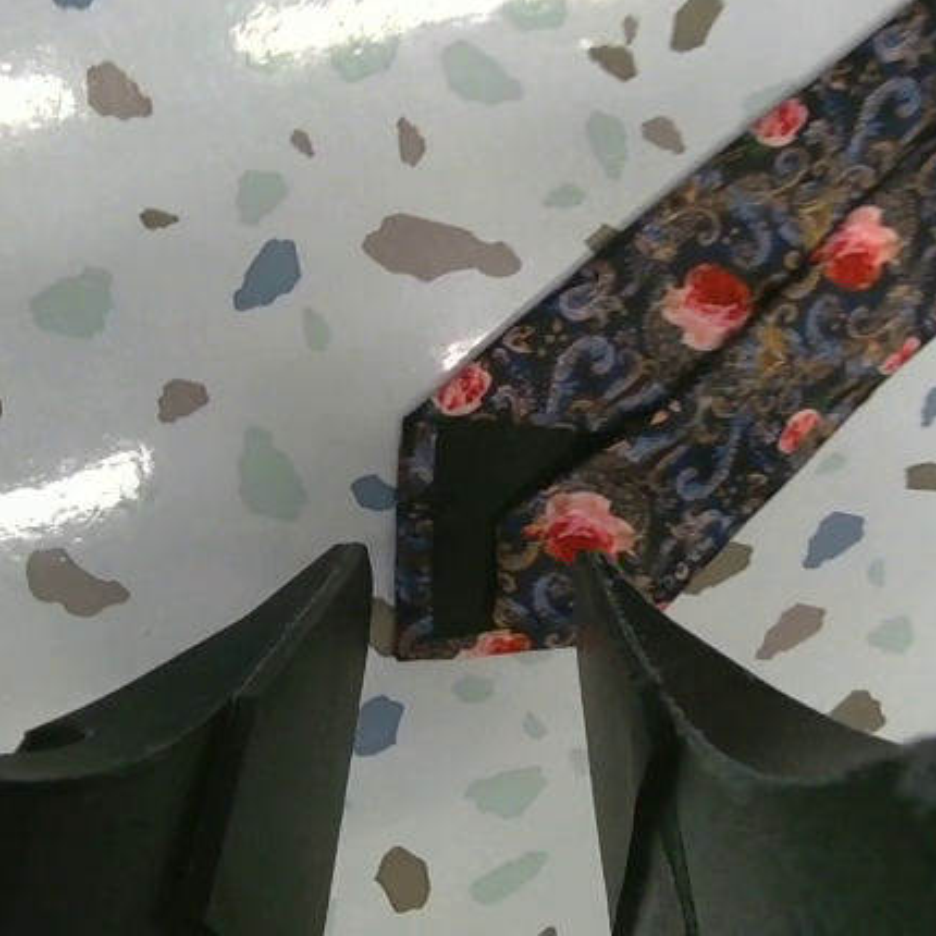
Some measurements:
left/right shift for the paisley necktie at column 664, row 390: Right: 0.040 m
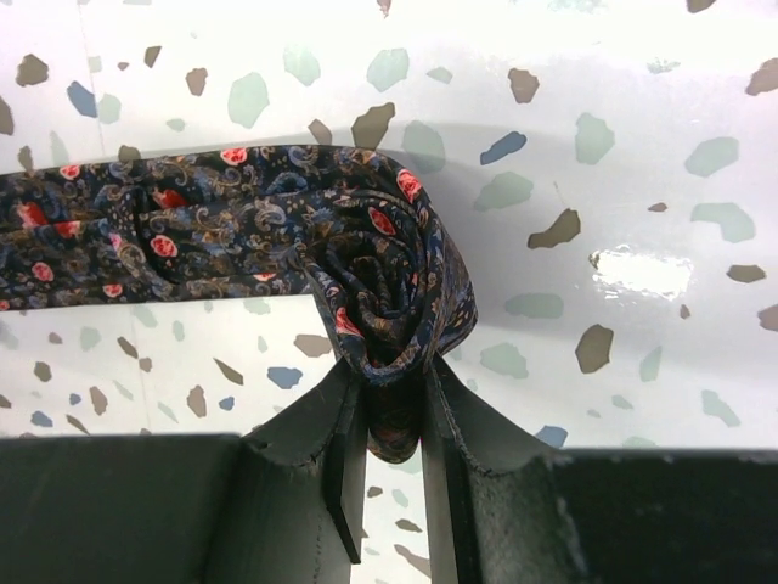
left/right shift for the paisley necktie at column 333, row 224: Left: 0.021 m
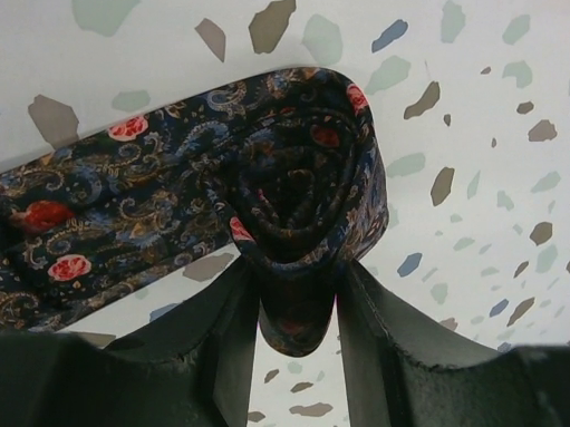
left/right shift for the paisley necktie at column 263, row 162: Left: 0.012 m
